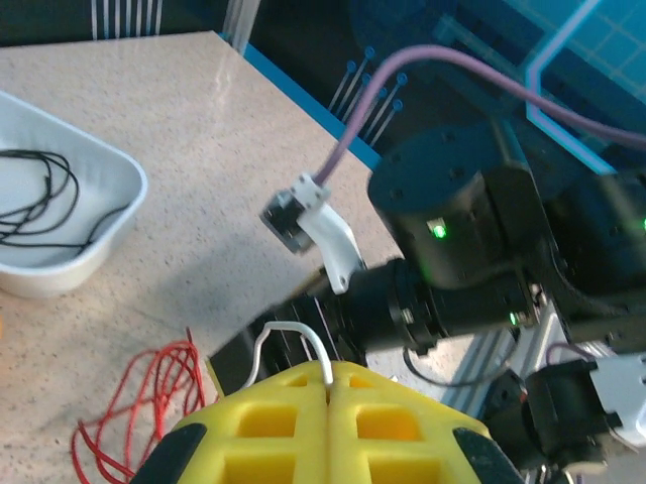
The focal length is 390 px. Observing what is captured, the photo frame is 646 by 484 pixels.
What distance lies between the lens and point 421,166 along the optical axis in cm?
18.1

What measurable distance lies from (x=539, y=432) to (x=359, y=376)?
0.377 metres

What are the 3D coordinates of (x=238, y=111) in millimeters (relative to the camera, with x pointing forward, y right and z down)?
(629, -135, -209)

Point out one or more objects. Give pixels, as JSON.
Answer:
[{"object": "white cable", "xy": [319, 348]}]

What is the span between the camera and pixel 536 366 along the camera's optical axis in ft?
1.806

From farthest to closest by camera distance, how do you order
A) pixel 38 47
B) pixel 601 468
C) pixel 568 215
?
pixel 38 47, pixel 601 468, pixel 568 215

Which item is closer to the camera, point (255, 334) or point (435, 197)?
point (435, 197)

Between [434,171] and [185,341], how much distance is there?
28.4 centimetres

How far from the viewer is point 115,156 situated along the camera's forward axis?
39.6cm

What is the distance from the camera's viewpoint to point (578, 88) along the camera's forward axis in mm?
519

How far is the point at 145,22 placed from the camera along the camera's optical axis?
641mm

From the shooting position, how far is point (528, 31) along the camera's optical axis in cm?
52.4

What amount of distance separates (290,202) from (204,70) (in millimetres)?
527

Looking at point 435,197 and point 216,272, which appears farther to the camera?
point 216,272

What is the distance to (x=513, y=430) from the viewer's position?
0.396 meters

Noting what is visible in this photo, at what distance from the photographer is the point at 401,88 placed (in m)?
0.660

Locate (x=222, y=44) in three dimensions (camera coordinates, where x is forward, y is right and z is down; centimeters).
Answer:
(73.7, -19.0, -37.2)

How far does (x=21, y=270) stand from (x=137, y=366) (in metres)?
0.120
